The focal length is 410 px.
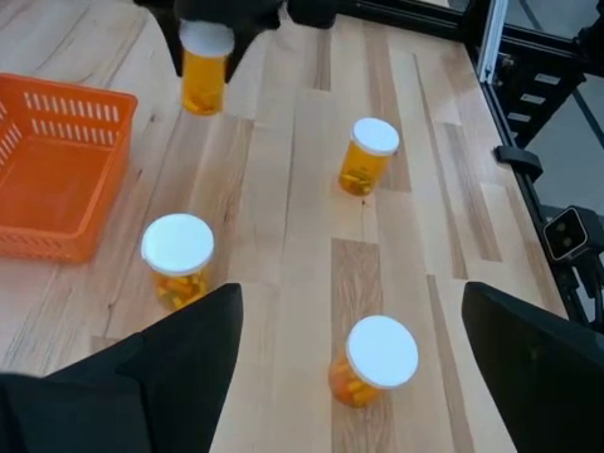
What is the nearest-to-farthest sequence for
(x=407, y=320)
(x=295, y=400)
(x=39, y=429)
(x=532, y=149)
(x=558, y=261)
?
(x=39, y=429), (x=295, y=400), (x=407, y=320), (x=558, y=261), (x=532, y=149)

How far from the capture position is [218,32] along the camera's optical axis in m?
0.330

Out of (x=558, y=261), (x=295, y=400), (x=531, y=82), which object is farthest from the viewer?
(x=531, y=82)

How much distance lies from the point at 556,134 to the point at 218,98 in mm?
2274

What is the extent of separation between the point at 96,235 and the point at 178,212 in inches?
2.71

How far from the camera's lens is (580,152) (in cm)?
204.0

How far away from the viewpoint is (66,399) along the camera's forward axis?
0.149ft

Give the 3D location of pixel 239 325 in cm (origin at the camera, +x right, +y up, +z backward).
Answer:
(-1.6, -2.5, -10.4)

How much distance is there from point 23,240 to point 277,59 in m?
0.371

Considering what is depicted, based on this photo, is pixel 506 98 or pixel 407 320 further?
pixel 506 98

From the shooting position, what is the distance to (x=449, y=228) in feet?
1.355

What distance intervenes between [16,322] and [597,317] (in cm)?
47.6

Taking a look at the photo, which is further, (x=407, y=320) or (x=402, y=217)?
(x=402, y=217)

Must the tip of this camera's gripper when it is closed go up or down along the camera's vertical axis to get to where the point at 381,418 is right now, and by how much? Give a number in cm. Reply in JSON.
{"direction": "down", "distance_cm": 11.8}

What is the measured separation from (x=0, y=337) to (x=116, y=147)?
0.154 metres

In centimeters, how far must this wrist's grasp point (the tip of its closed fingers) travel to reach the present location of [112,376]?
6.5

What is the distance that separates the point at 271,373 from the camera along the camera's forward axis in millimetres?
294

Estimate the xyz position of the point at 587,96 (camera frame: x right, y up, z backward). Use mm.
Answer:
(1757, 803, -2418)

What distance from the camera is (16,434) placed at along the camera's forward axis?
39 mm

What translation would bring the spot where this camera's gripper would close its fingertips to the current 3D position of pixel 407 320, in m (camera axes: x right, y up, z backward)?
(0.074, -0.059, -0.231)

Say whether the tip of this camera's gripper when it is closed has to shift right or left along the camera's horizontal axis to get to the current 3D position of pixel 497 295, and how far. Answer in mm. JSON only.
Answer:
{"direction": "right", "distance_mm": 31}

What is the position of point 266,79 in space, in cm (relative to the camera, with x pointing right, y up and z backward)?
(-4.3, 17.9, -50.2)

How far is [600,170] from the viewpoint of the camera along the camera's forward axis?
1.983 m

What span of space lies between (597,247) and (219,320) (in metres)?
0.406

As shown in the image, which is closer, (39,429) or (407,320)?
(39,429)

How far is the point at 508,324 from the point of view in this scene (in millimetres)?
82

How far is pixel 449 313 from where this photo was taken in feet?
1.152
